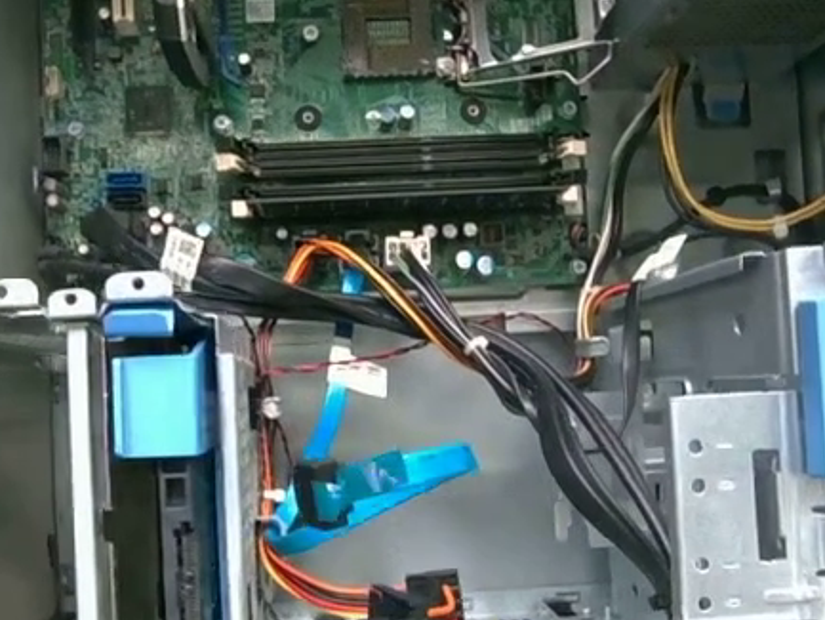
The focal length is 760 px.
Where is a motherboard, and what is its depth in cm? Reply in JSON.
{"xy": [258, 58], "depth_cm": 34.2}
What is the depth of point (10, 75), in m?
0.311
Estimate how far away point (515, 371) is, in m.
0.281
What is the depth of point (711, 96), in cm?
35.3
